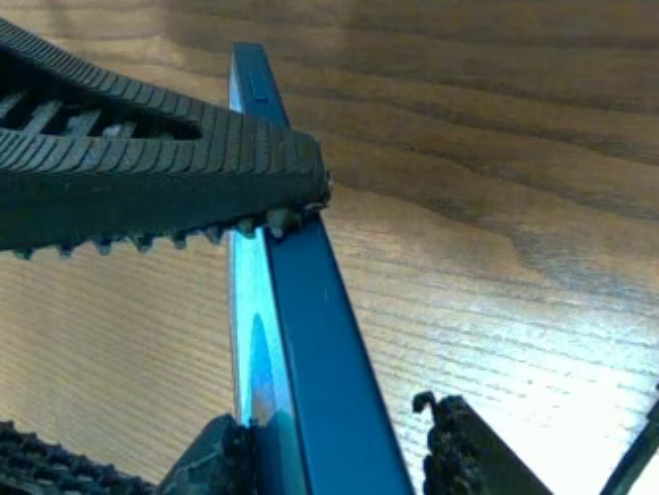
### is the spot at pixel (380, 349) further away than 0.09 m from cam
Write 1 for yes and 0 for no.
1

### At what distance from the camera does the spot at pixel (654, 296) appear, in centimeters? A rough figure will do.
16 cm

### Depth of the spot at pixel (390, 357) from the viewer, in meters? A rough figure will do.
0.20 m

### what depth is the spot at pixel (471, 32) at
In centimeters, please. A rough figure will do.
18 cm

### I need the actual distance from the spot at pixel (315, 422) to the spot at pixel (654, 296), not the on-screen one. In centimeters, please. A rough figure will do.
12 cm

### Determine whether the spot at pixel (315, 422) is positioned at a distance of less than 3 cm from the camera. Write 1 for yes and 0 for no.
0

